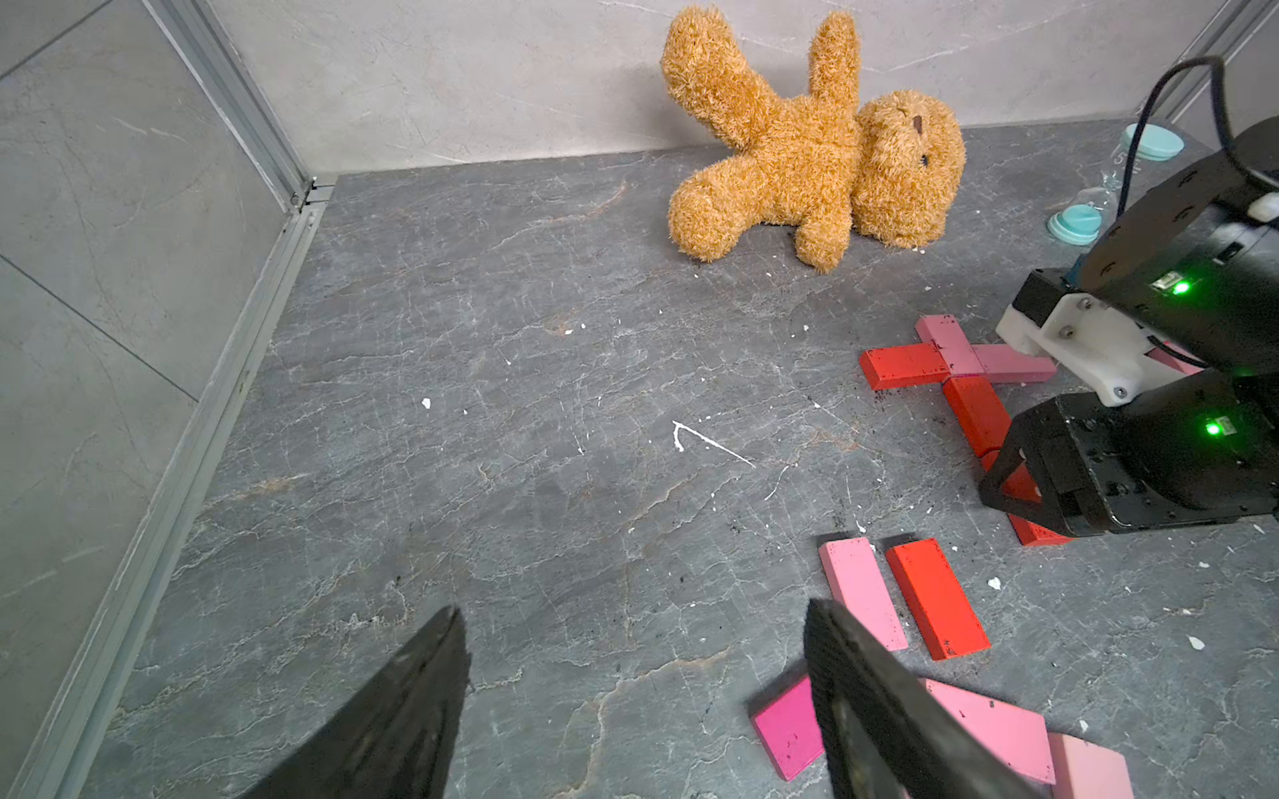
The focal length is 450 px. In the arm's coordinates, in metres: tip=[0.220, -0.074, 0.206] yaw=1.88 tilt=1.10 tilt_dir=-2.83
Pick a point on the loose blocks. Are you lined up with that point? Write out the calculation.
Loose blocks: at (940, 600)
Going straight down, the gripper lands at: (637, 696)
Error right in the image ≈ 0.182 m
Error up in the image ≈ 0.045 m
Image right, in the arm's axes = (cos(yaw), sin(yaw)) = (cos(1.88), sin(1.88)) = (-0.304, 0.953)
Image up, in the arm's axes = (-sin(yaw), cos(yaw)) = (-0.953, -0.304)
Move = error right × image right + error up × image up = 0.182 × (-0.304, 0.953) + 0.045 × (-0.953, -0.304) = (-0.098, 0.160) m
New position = tip + move = (0.220, -0.074) + (-0.098, 0.160) = (0.122, 0.086) m
Distance to move = √((-0.098)² + 0.160²) = 0.188 m
Lined up (within 0.02 m)? 0.188 ≥ 0.02, so no
